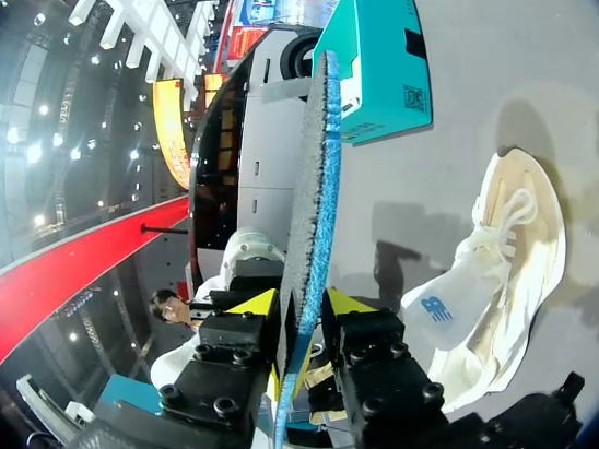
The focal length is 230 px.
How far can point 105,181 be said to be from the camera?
3.942m

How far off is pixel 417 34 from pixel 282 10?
678.3 centimetres

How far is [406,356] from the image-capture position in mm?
67

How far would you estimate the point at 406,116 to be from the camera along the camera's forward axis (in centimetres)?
31.6

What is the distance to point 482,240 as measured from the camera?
0.154 meters

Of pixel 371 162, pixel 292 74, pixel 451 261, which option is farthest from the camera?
pixel 292 74

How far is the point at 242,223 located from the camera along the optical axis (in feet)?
8.625

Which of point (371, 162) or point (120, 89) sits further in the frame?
point (120, 89)

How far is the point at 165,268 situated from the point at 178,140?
3551mm

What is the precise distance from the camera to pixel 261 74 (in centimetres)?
229.9

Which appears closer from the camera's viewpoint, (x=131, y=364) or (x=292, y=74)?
(x=292, y=74)

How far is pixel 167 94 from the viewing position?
484.8 centimetres

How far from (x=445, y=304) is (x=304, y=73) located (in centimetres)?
288.8

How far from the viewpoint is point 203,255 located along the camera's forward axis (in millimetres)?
2678

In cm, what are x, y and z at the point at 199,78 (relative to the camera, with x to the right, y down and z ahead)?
(-293.7, -418.5, 528.7)

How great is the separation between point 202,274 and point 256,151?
165.6 centimetres

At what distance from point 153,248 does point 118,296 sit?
1770 mm

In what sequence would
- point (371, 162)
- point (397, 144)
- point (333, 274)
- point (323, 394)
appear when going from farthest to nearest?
point (323, 394), point (333, 274), point (371, 162), point (397, 144)

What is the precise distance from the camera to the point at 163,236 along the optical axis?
5656 millimetres

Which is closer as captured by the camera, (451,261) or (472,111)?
(472,111)

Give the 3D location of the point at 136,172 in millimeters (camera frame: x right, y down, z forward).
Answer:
(-4357, -1304, 4941)

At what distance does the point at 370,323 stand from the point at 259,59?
2999 mm

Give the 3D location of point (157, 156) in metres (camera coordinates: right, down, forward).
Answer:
(-4.097, -1.877, 5.585)
